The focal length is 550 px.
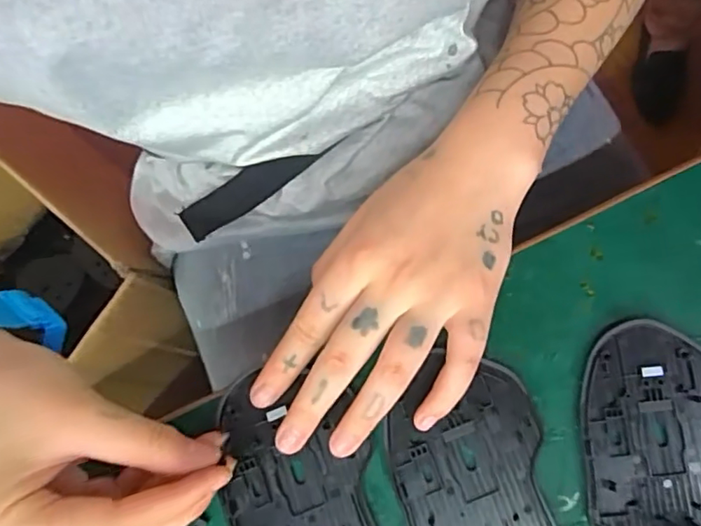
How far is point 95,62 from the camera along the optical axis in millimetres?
249

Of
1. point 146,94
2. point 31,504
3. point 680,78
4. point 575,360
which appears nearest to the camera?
point 31,504

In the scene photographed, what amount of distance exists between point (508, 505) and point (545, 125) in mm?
193

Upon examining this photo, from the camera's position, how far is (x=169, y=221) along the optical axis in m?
0.476

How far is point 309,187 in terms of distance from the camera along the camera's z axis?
357mm

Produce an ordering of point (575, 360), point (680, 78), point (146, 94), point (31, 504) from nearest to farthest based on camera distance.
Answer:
1. point (31, 504)
2. point (575, 360)
3. point (146, 94)
4. point (680, 78)

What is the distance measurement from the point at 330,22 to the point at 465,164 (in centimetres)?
8.9

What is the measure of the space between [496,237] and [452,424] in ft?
0.310

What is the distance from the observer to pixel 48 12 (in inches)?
8.78

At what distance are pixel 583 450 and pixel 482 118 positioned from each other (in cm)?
17.3

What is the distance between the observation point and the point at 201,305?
0.480 m

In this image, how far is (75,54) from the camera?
0.243 metres

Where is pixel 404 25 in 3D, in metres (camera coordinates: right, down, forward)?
(0.028, -0.113, 0.260)

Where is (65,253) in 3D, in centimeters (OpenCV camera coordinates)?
(-35.8, -1.3, 80.3)

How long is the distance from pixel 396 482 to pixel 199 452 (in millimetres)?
89

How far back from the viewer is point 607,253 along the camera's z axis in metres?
0.264

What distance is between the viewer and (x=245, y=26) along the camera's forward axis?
0.796ft

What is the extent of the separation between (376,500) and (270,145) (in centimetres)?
20.4

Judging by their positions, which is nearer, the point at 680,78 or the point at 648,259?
the point at 648,259

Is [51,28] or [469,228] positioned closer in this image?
[51,28]

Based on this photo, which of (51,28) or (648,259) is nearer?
(51,28)

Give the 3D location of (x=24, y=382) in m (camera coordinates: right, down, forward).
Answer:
(-0.125, 0.047, 0.248)

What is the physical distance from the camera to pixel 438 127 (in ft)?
1.157
